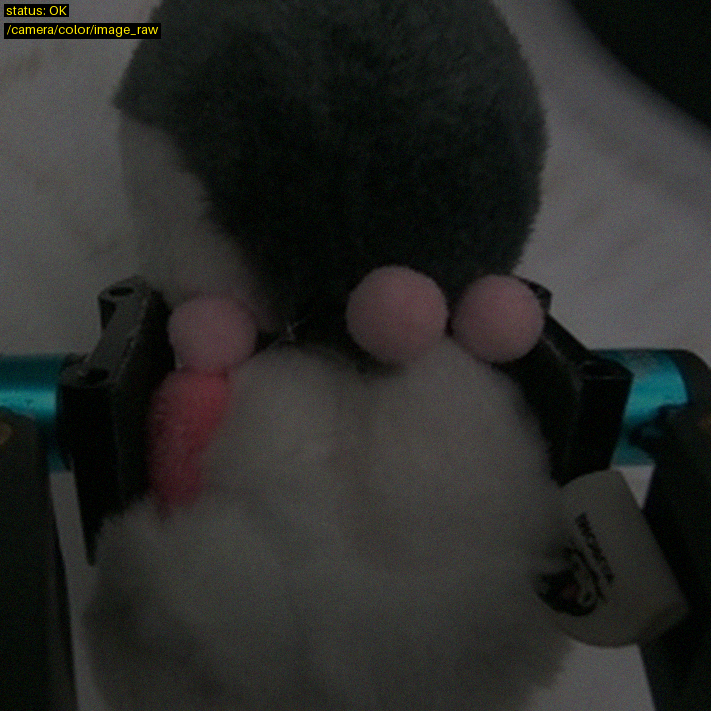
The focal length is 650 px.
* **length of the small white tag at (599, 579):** 0.8 inches
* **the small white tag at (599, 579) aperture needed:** 0.5 inches
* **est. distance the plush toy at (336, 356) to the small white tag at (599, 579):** 1.6 inches
